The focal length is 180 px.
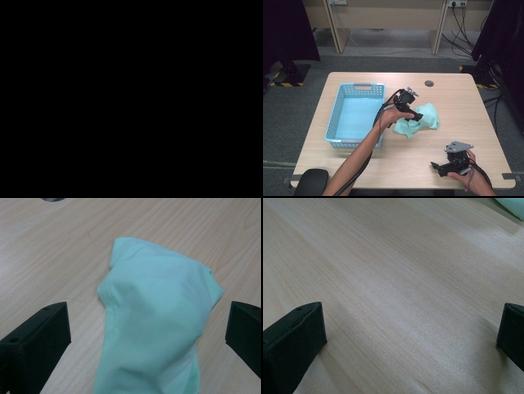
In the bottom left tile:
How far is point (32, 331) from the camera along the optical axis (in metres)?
0.066

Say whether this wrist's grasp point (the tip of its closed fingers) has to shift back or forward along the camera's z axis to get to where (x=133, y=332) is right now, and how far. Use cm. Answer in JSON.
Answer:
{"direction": "forward", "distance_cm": 3.0}

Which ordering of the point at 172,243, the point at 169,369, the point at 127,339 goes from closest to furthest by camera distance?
the point at 169,369
the point at 127,339
the point at 172,243

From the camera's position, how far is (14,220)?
0.803 feet

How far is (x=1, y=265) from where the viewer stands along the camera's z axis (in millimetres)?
214

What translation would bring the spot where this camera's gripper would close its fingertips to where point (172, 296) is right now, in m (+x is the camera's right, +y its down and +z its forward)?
(0.020, -0.007, 0.021)

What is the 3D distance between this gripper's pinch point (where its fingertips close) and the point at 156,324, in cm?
2.0

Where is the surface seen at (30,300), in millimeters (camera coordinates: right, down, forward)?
(-110, 5, 195)

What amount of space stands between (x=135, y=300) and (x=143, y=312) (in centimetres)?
1.5

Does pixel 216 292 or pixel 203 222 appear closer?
pixel 216 292

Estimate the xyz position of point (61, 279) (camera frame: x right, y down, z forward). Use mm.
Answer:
(-80, -19, 207)

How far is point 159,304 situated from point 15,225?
23.2 centimetres

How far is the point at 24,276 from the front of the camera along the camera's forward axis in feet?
0.681

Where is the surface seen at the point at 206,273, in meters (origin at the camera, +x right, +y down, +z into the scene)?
(0.080, -0.023, 0.183)

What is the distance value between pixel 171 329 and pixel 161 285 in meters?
0.040

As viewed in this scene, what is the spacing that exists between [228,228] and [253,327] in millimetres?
224

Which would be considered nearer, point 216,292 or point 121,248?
point 216,292

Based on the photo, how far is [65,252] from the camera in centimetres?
22.4

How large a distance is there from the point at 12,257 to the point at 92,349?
0.153 meters

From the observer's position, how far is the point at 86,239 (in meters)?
0.234

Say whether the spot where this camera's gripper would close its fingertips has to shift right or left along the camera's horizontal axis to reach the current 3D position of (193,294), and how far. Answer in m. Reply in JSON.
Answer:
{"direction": "right", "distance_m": 0.038}

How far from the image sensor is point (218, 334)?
0.185 meters

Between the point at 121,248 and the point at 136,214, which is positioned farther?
the point at 136,214

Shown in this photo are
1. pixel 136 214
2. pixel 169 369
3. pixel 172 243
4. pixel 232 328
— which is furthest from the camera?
pixel 136 214

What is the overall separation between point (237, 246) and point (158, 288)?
0.167 metres

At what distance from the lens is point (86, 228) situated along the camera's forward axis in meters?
0.242

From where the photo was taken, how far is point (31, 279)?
0.206 metres
